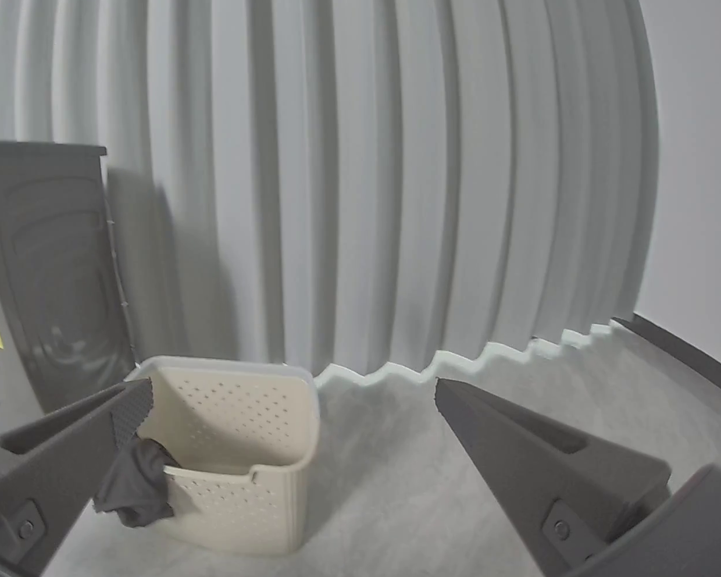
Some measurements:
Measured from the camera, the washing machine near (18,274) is 332 millimeters away.
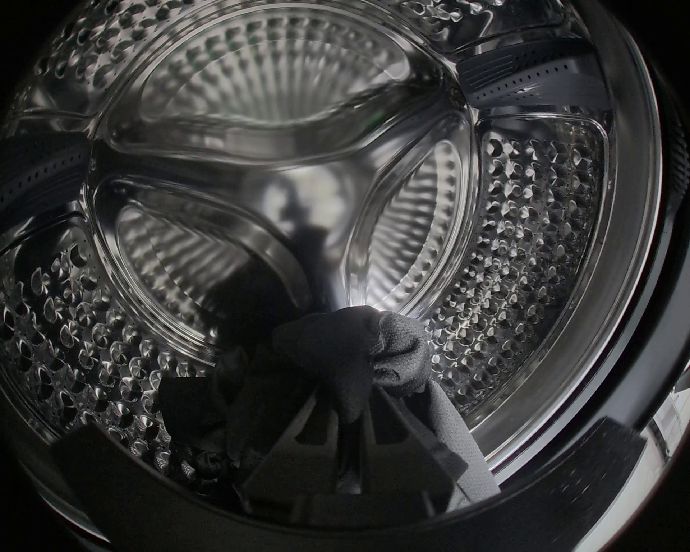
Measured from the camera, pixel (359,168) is 168 millimeters away.
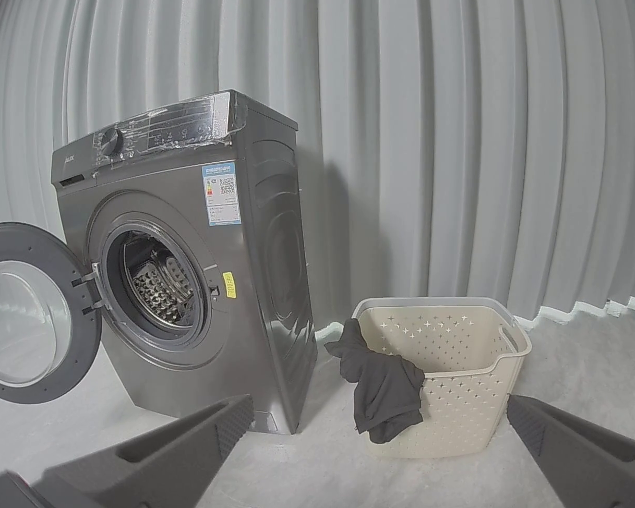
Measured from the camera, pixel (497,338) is 579 millimeters away.
